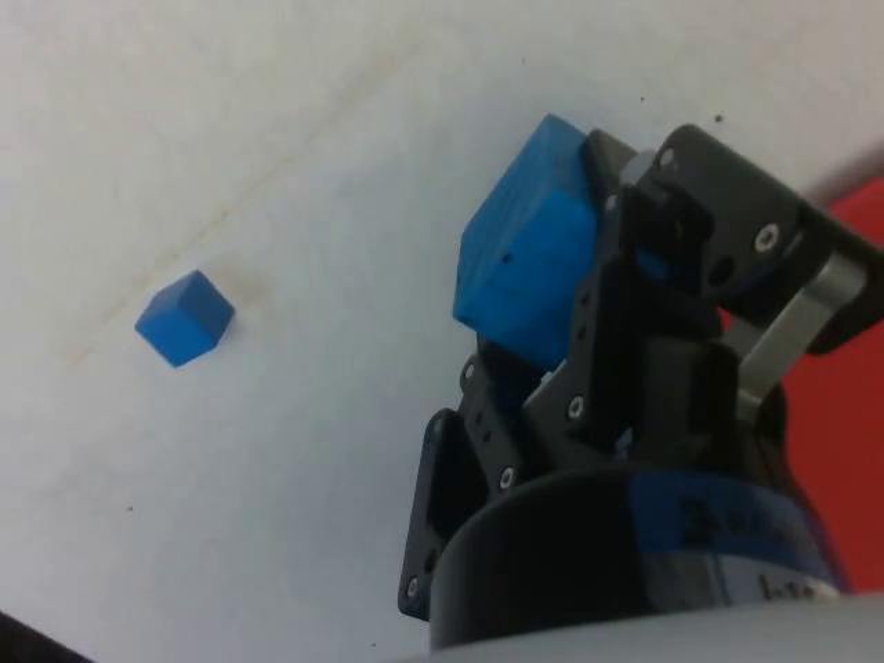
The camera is 13 inches above the table.
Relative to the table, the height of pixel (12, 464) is 0 inches.
